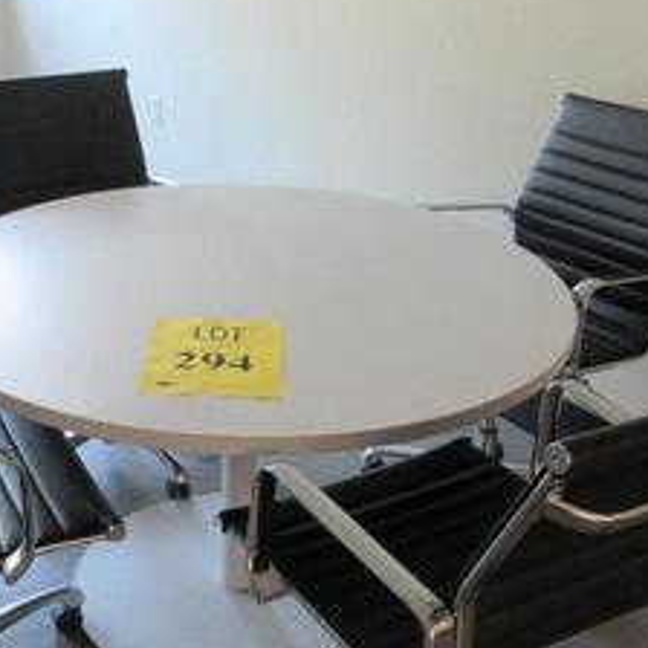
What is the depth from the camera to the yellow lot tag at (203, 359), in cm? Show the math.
Edge pixels: (142, 358), (285, 360)
Actual size parallel to the image plane ≈ 20.9 cm
Size in the image = √((285 − 142)² + (360 − 358)²) = 143 px
Focal length ≈ 970 px
Depth = focal length × actual size / size in the image = 970 × 20.9 / 143 = 141.8 cm
